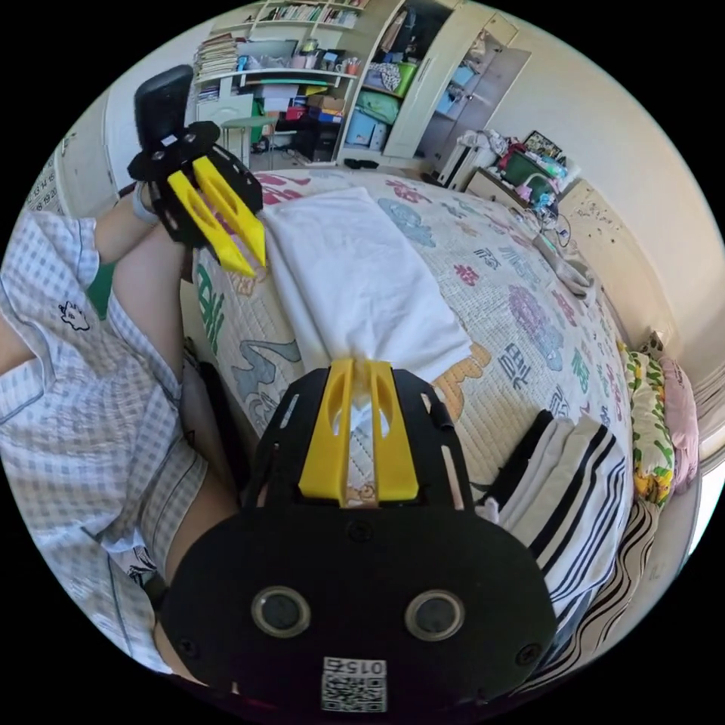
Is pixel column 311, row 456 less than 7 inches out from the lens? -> Yes.
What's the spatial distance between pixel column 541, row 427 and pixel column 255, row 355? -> 15.2 inches.
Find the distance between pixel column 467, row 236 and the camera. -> 15.9 inches.
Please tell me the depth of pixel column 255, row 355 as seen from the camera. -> 8.6 inches.
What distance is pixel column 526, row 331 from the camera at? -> 12.8 inches.
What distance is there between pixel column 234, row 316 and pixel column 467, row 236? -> 19.9 inches.
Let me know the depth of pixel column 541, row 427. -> 8.9 inches.
